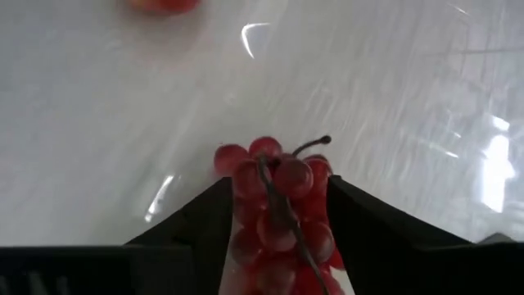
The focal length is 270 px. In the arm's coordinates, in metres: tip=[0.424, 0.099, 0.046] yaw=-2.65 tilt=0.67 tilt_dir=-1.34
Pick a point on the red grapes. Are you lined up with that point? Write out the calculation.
Red grapes: at (278, 216)
Going straight down, the gripper lands at: (286, 191)
Offset right in the image ≈ -0.002 m
Offset up in the image ≈ -0.010 m
Image right, in the arm's axes = (cos(yaw), sin(yaw)) = (cos(-2.65), sin(-2.65)) = (-0.882, -0.472)
Image up, in the arm's axes = (-sin(yaw), cos(yaw)) = (0.472, -0.882)
Move = offset right × image right + offset up × image up = -0.002 × (-0.882, -0.472) + (-0.010) × (0.472, -0.882) = (-0.003, 0.010) m
New position = tip + move = (0.424, 0.099) + (-0.003, 0.010) = (0.421, 0.109) m
Length of the move = √((-0.003)² + 0.010²) = 0.010 m
Lined up (within 0.02 m)? 0.010 < 0.02, so yes
